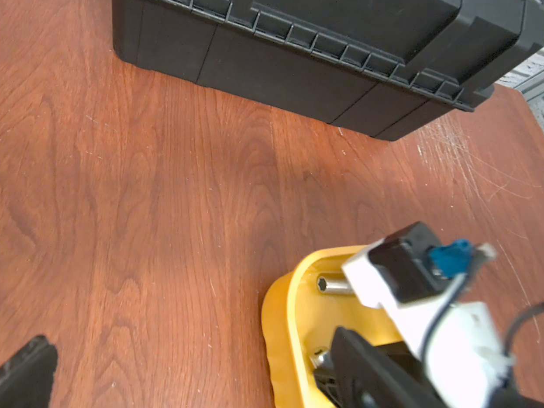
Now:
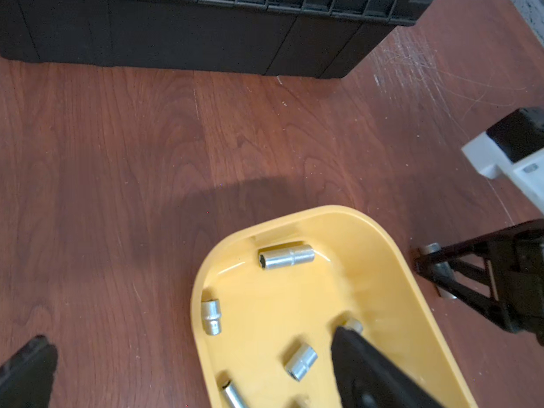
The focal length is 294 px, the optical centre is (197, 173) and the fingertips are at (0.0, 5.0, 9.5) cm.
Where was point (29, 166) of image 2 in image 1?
[132, 155]
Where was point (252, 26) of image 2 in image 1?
[339, 82]
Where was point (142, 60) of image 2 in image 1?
[234, 88]
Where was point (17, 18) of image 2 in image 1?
[153, 31]
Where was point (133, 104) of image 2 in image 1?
[220, 123]
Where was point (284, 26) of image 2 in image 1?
[364, 88]
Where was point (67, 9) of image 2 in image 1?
[198, 34]
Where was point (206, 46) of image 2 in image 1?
[294, 88]
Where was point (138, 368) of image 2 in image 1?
[209, 356]
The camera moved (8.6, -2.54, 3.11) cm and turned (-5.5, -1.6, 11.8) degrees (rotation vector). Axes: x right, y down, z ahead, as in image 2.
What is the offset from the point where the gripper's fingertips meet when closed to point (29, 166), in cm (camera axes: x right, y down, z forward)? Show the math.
Match in image 1: (132, 155)
Lens distortion: small
Without the rotation = (132, 155) rotated by (5.5, 1.6, -11.8) degrees = (135, 140)
Shift in x = 135 − 29 = 106 px
Pixels from centre = 135 − 197 = -62 px
Depth = (focal length × move right − pixels from centre × move ahead) ÷ shift = (294 × 8.6 − (-62) × 3.11) ÷ 106 = (2528.4 − (-192.82)) ÷ 106 = 2721.22 ÷ 106 = 25.7 cm
Right of the camera = (x − centre x) × depth ÷ focal length = (29 − 197) × 25.7 ÷ 294 = -14.7 cm
Down from the camera = (y − centre y) × depth ÷ focal length = (166 − 173) × 25.7 ÷ 294 = -0.6 cm
Offset = (right, down, depth) − fingertips = (-14.7, -0.6, 25.7) − (0.0, 5.0, 9.5) = (-14.7, -5.6, 16.2) cm
Between the fingers? no
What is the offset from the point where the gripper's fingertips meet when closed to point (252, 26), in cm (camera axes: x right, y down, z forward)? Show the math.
Match in image 1: (339, 82)
Lens distortion: small
Without the rotation = (339, 82) rotated by (5.5, 1.6, -11.8) degrees = (329, 19)
Shift in x = 329 − 252 = 77 px
Pixels from centre = 329 − 197 = 132 px
Depth = (focal length × move right − pixels from centre × move ahead) ÷ shift = (294 × 8.6 − 132 × 3.11) ÷ 77 = (2528.4 − 410.52) ÷ 77 = 2117.88 ÷ 77 = 27.5 cm
Right of the camera ≈ 5.1 cm
Down from the camera ≈ -12.9 cm
Offset = (right, down, depth) − fingertips = (5.1, -12.9, 27.5) − (0.0, 5.0, 9.5) = (5.1, -17.9, 18.0) cm
Between the fingers? no
